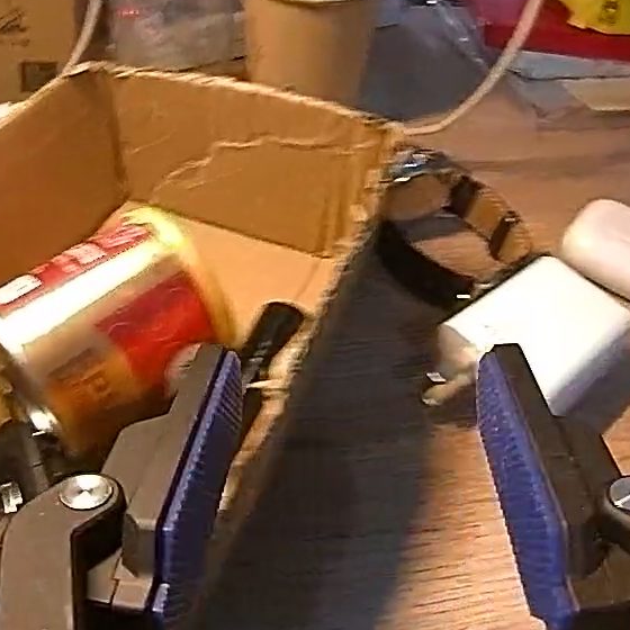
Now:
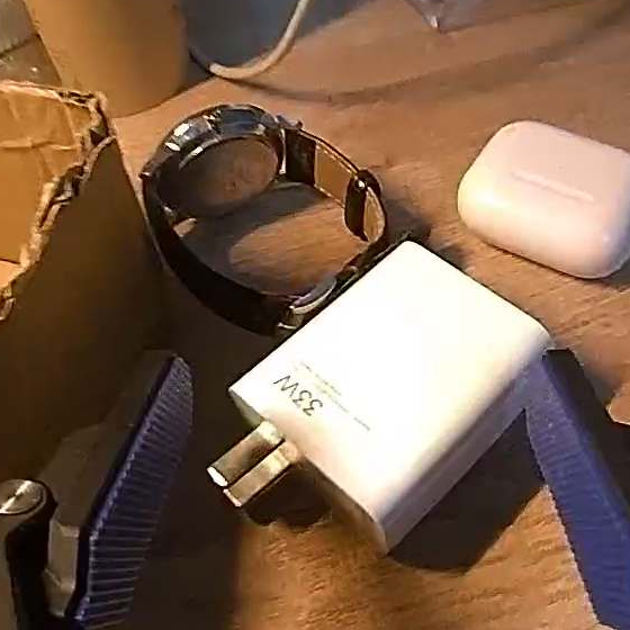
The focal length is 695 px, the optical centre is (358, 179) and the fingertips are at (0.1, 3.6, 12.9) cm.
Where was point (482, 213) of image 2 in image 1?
[579, 253]
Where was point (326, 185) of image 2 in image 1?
[477, 218]
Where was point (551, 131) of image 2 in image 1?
[627, 208]
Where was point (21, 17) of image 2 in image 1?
[234, 47]
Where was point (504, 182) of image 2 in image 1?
[597, 235]
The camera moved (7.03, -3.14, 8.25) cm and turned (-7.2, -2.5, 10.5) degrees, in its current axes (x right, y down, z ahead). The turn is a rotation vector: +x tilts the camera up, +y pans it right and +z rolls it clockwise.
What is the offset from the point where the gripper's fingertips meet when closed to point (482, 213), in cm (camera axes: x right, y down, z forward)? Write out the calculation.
Match in image 1: (579, 253)
Lens distortion: too large to triangulate
Depth by eye ~ 18.9 cm
Right of the camera = (x - centre x) * depth / focal length = (482 - 358) * 18.9 / 695 = 3.4 cm
Down from the camera = (y - centre y) * depth / focal length = (213 - 179) * 18.9 / 695 = 0.9 cm
Offset = (right, down, depth) - fingertips = (3.4, 0.9, 18.9) - (0.1, 3.6, 12.9) = (3.3, -2.7, 6.0) cm
Is that point where the fingertips would close? no
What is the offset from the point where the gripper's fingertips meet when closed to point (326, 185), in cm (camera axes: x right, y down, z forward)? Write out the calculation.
Match in image 1: (477, 218)
Lens distortion: small
With the camera's turn undone = (477, 218) rotated by (7.2, 2.5, -10.5) degrees = (506, 106)
Disparity in x = 506 - 326 = 180 px
Pixels from centre = 506 - 358 = 148 px
Depth = (focal length * move right - pixels from centre * move ahead) / disparity = (695 * 7.03 - 148 * 8.25) / 180 = (4885.85 - 1221) / 180 = 3664.85 / 180 = 20.4 cm
Right of the camera = (x - centre x) * depth / focal length = (326 - 358) * 20.4 / 695 = -0.9 cm
Down from the camera = (y - centre y) * depth / focal length = (185 - 179) * 20.4 / 695 = 0.2 cm
Offset = (right, down, depth) - fingertips = (-0.9, 0.2, 20.4) - (0.1, 3.6, 12.9) = (-1.0, -3.4, 7.5) cm
Is that point where the fingertips would close? no
